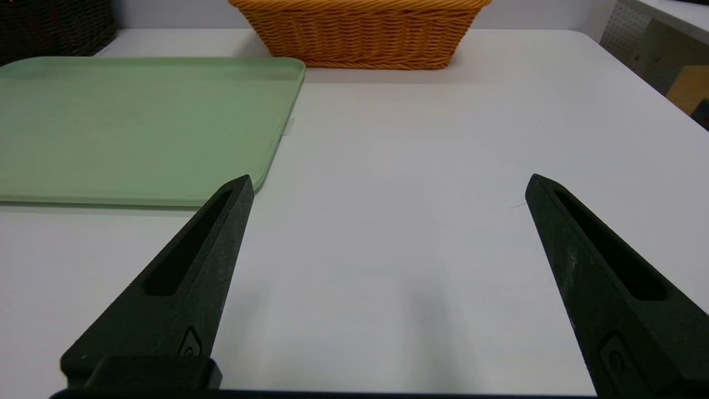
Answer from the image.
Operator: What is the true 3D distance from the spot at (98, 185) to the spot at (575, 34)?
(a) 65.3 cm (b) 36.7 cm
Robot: a
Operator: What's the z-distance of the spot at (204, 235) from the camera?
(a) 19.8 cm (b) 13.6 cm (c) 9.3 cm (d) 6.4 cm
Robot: c
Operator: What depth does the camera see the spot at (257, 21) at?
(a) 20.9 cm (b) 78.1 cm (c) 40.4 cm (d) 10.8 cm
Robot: c
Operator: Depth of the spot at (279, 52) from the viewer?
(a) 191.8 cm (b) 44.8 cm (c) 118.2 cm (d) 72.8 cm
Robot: b
